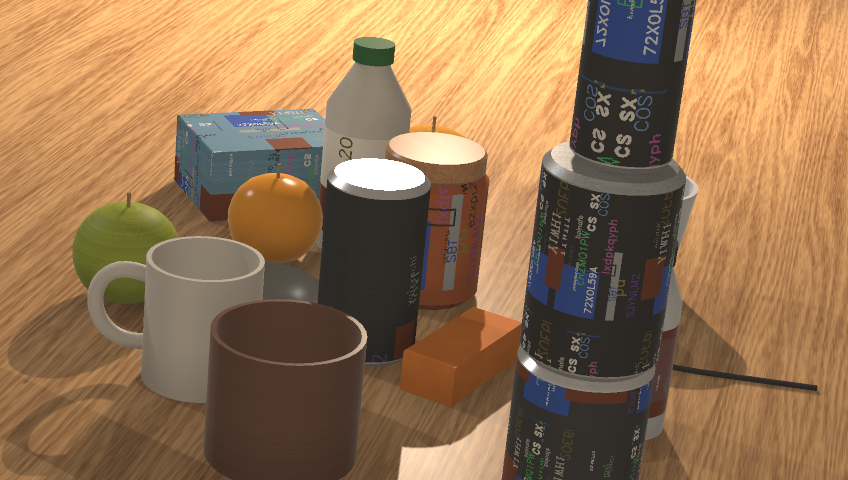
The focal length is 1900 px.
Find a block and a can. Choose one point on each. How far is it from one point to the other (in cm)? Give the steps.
Block: at (460, 356), depth: about 119.0 cm
Can: at (375, 251), depth: about 119.1 cm
Gap in the image plane: about 8.5 cm
Depth gap = 119.1 - 119.0 = 0.1 cm
Straight-line distance = sqrt(gap in the image plane^2 + depth gap^2) = sqrt(8.5^2 + 0.1^2) = 8.5 cm
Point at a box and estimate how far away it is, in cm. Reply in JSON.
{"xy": [244, 153], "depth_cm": 142.2}
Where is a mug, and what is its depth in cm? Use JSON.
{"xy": [180, 307], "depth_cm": 113.5}
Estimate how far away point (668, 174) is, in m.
0.958
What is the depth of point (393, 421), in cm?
115.8
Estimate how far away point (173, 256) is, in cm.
118.6
